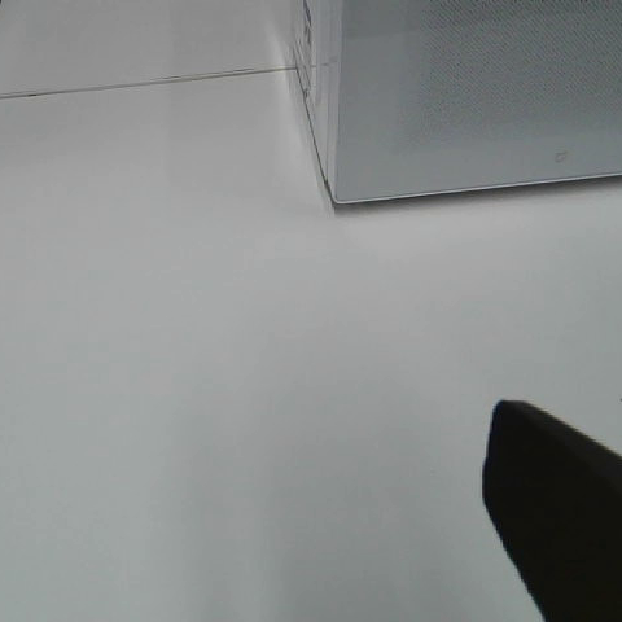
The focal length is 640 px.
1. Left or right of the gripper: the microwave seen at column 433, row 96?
Right
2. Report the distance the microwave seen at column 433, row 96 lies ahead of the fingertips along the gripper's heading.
Around 0.37 m
